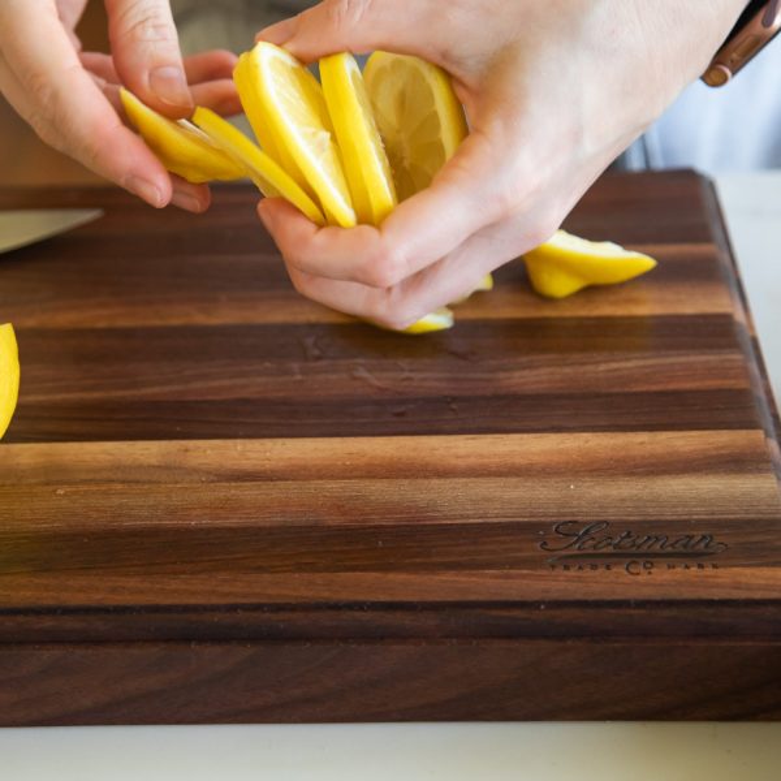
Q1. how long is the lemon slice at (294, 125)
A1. That's around 5.7 cm.

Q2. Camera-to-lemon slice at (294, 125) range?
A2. Depth: 52.0 cm.

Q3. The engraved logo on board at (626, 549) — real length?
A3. Looks like 5.2 cm.

